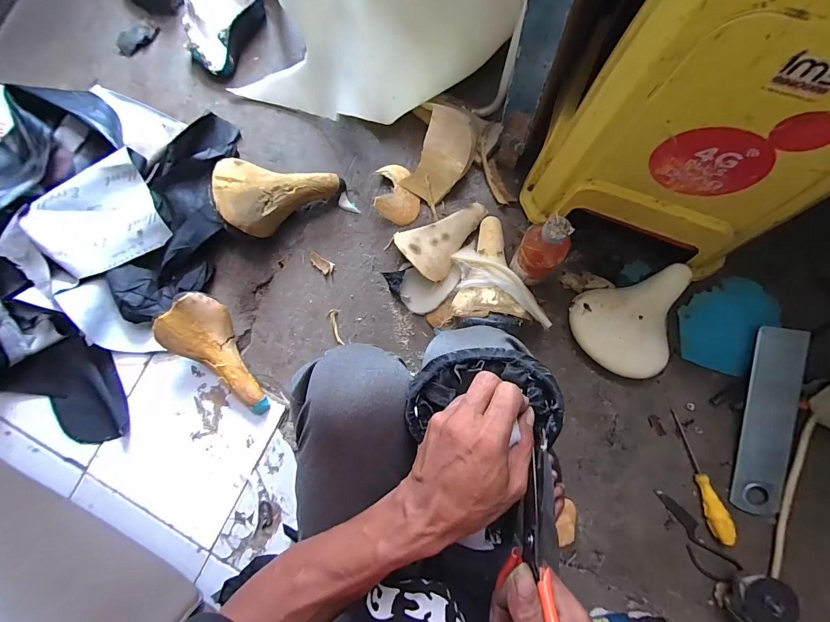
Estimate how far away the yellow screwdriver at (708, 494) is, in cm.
62.2
